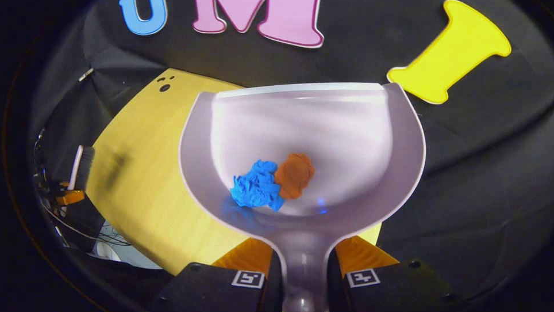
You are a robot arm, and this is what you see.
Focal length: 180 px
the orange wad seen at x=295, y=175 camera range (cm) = 15
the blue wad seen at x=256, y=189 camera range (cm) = 14
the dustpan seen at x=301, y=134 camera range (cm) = 16
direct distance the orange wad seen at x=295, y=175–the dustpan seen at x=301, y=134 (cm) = 4
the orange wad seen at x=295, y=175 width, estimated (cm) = 3
